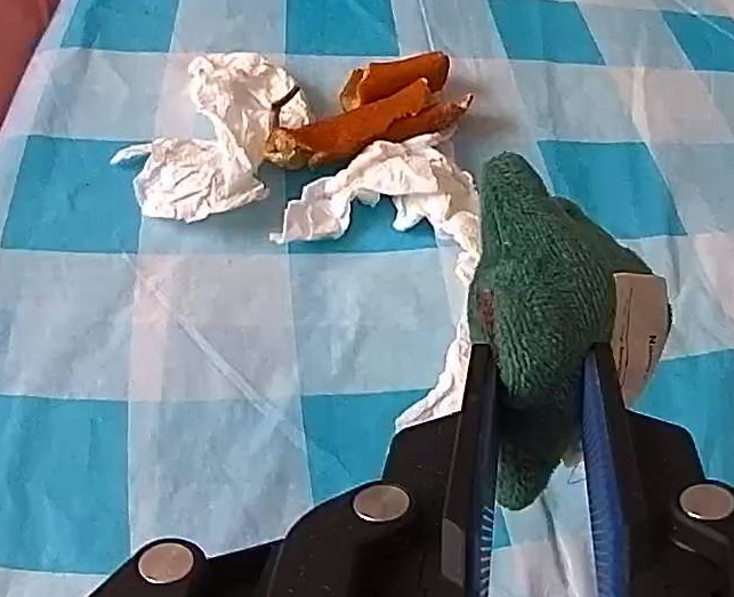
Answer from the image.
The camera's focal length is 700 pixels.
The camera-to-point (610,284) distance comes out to 4.5 in.
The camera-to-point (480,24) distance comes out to 13.2 in.
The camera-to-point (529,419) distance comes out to 4.4 in.
